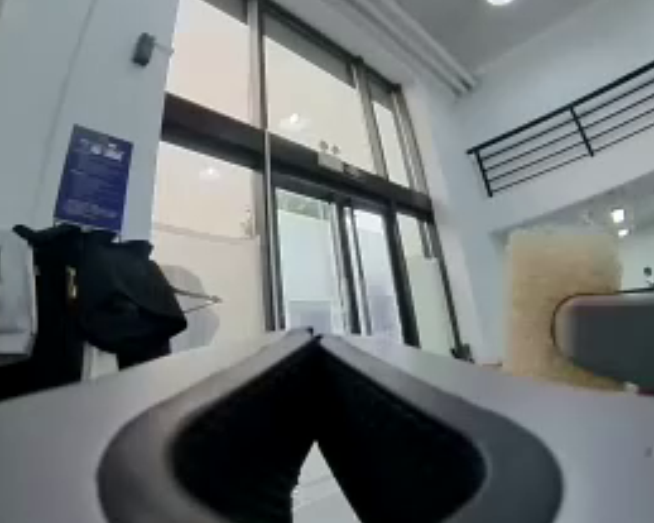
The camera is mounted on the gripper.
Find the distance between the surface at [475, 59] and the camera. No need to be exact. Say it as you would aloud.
nineteen feet
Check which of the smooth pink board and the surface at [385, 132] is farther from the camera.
not visible
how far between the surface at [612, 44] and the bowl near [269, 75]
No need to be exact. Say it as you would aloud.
not in frame
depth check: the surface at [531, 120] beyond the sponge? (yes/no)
yes
